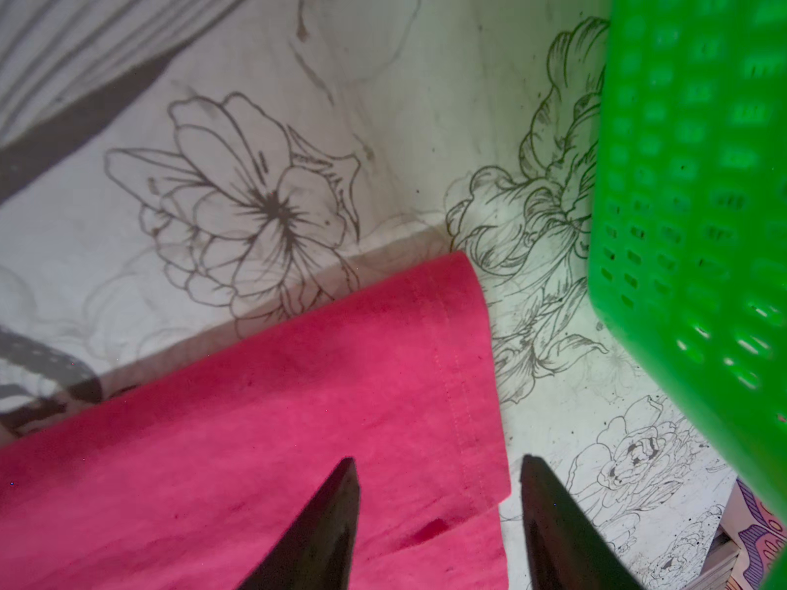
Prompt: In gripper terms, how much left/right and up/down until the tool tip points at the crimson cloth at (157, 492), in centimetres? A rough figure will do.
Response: Needs 9 centimetres left and 1 centimetre down to point at the crimson cloth.

